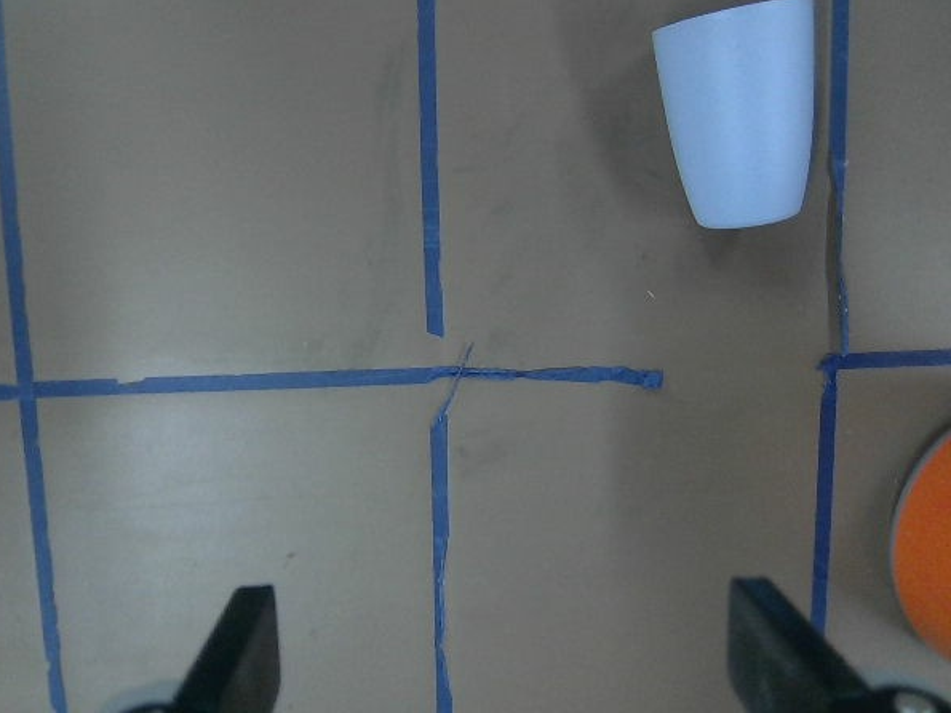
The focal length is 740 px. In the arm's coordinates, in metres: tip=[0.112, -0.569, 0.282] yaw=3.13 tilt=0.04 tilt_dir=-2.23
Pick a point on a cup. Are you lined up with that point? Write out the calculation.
Cup: at (736, 66)
Where the gripper would land: (455, 394)
Gap right in the picture: about 0.137 m
Gap up in the picture: about 0.170 m
Picture right, in the arm's axes = (cos(yaw), sin(yaw)) = (cos(3.13), sin(3.13)) = (-1.000, 0.012)
Picture up, in the arm's axes = (-sin(yaw), cos(yaw)) = (-0.012, -1.000)
Move = gap right * picture right + gap up * picture up = 0.137 * (-1.000, 0.012) + 0.170 * (-0.012, -1.000) = (-0.139, -0.168) m
Target = tip + move = (0.112, -0.569) + (-0.139, -0.168) = (-0.027, -0.737) m
Distance to move = sqrt((-0.139)^2 + (-0.168)^2) = 0.218 m
Lined up (within 0.02 m)? 0.218 >= 0.02, so no
